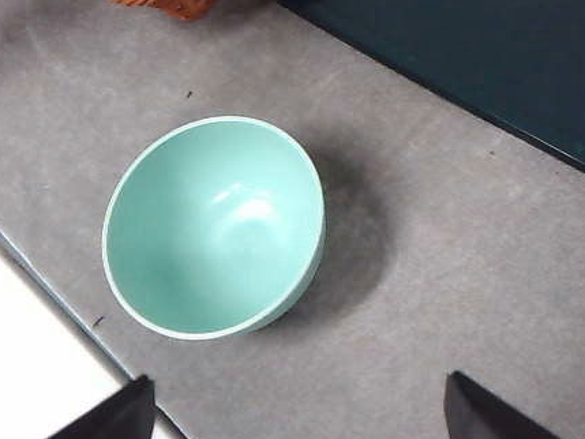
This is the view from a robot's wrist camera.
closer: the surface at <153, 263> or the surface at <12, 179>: the surface at <153, 263>
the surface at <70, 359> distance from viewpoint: 0.367 metres
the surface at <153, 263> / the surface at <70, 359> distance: 0.086 metres
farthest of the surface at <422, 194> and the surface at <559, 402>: the surface at <422, 194>
